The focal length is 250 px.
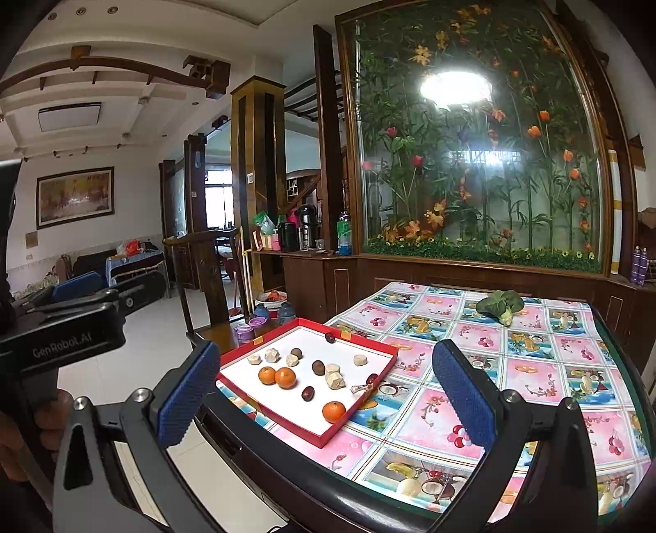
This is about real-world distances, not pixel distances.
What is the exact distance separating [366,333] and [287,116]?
4.463 meters

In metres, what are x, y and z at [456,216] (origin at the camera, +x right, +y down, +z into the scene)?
(0.824, -0.339, 1.411)

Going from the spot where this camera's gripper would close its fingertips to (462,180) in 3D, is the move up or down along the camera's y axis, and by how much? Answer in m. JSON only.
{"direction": "up", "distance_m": 0.592}

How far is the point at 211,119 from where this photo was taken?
279.0 centimetres

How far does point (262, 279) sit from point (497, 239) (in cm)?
202.9

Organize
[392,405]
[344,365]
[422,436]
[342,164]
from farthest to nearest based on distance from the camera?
[342,164] → [344,365] → [392,405] → [422,436]

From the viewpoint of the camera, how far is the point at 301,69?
242.8 cm

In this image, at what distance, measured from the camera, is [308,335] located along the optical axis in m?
0.578

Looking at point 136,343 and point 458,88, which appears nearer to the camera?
point 458,88

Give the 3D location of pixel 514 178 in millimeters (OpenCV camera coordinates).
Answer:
(1138, -553, 1127)

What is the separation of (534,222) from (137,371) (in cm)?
301.8

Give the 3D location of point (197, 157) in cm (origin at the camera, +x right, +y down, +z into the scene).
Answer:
(-200.4, -176.1, 330.4)

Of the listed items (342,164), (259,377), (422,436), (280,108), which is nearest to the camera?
(422,436)

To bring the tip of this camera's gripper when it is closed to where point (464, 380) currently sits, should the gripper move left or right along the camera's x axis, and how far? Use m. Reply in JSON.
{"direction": "right", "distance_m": 0.053}

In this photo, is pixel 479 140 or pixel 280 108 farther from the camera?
pixel 280 108

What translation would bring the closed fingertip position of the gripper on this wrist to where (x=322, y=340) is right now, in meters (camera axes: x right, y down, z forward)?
(-0.008, 0.122, 0.427)

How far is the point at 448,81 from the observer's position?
116.8 cm

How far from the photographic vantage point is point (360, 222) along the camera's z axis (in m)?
1.792

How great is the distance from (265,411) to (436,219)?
149.0 cm

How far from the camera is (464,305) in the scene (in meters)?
0.691

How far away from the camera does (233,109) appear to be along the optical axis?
222.1 centimetres

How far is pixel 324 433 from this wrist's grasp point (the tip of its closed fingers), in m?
0.223

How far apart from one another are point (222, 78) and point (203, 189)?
2.021m

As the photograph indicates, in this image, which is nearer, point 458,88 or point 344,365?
point 344,365

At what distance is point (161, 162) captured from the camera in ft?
13.271

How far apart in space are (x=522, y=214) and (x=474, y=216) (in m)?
0.334

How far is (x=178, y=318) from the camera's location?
2603mm
